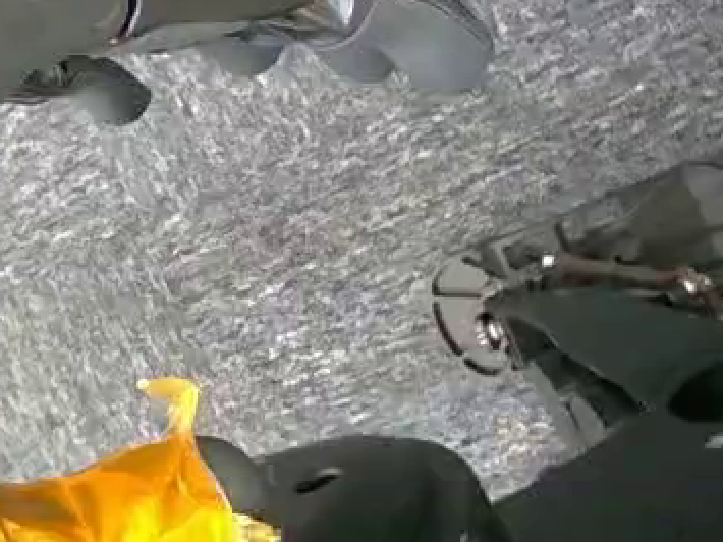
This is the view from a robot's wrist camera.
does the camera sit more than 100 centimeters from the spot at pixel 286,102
No.
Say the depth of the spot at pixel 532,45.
58.8 centimeters.
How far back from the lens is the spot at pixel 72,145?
75.5 centimeters.
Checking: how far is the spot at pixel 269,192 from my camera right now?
69.3 centimeters.
